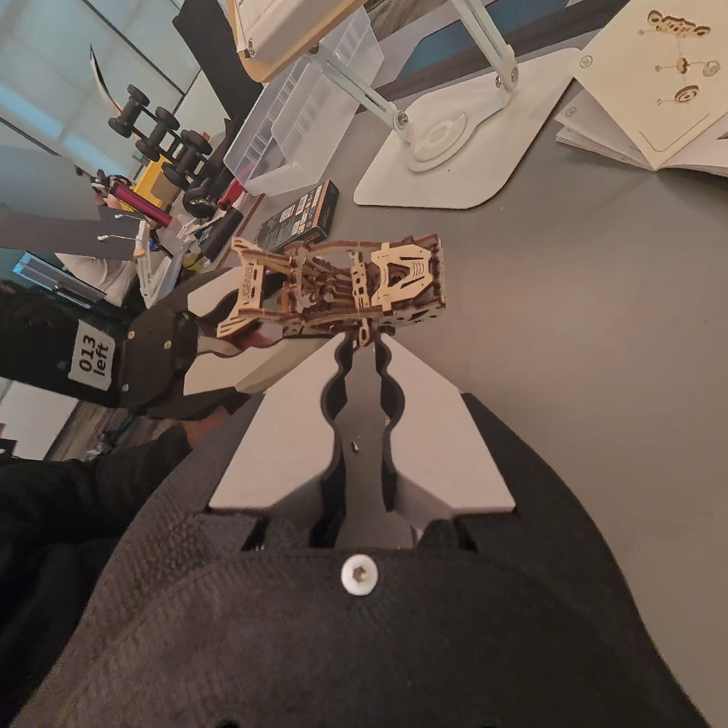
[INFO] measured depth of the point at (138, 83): 364 cm
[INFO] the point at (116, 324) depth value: 180 cm
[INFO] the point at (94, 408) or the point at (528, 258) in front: the point at (528, 258)
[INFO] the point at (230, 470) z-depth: 7 cm
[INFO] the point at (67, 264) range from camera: 161 cm
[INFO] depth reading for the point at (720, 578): 12 cm
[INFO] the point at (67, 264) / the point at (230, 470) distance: 223 cm
